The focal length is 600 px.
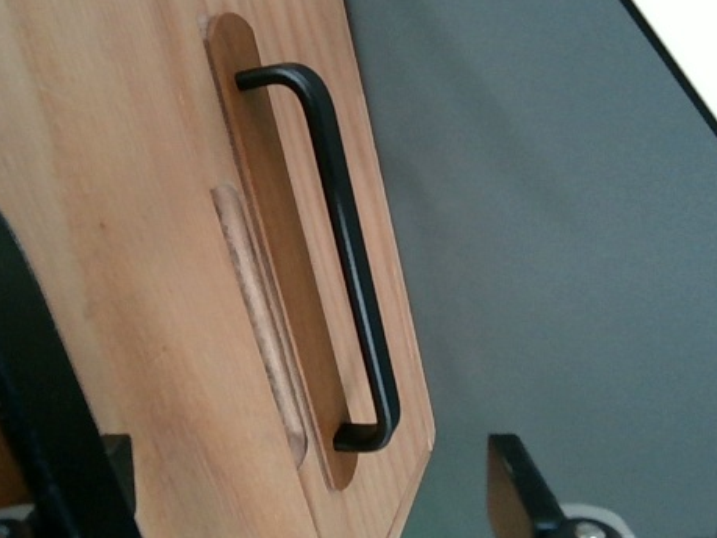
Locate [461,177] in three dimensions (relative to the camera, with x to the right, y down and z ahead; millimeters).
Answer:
(58, -52, 341)

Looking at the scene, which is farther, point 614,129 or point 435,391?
point 435,391

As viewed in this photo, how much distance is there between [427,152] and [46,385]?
0.275 meters

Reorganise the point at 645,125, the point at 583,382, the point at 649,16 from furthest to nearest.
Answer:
the point at 583,382, the point at 645,125, the point at 649,16

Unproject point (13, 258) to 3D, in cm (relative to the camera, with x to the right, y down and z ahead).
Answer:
(-5.5, -0.2, 9.4)

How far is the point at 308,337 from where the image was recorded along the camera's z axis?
9.99 inches

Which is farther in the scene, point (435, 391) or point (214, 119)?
point (435, 391)

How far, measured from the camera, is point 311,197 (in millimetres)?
260

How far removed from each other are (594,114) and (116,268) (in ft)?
0.806

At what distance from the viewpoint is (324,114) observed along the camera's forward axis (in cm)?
21.3

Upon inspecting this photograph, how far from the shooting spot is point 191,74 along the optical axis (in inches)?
7.69

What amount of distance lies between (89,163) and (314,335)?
0.427 feet

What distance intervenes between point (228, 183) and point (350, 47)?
0.153 meters

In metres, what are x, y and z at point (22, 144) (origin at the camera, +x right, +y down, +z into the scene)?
(-0.078, -0.029, 0.135)

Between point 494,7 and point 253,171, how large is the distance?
6.40 inches

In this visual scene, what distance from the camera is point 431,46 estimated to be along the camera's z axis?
12.49 inches

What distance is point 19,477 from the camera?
12.4 centimetres

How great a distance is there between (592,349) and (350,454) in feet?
0.525

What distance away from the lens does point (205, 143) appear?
20.1 centimetres

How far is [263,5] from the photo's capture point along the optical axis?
0.241 metres

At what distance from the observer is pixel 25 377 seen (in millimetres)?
94

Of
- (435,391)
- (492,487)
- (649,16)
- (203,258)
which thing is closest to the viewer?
(492,487)

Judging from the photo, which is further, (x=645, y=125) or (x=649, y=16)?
(x=645, y=125)
